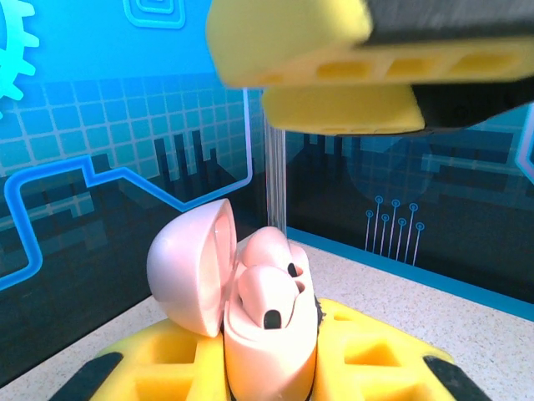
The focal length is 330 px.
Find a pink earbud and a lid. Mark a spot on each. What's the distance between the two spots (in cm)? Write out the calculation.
Pink earbud: at (268, 290), depth ≈ 6.5 cm
Lid: at (192, 254), depth ≈ 6.3 cm
Offset in the image plane ≈ 1.7 cm
Depth offset = 6.5 − 6.3 = 0.2 cm
Straight-line distance = √(offset in the image plane² + depth offset²) = √(1.7² + 0.2²) = 1.7 cm
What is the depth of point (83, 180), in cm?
50.0
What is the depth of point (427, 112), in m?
0.12
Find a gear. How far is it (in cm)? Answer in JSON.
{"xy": [13, 64], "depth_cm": 40.6}
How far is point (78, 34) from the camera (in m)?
0.45
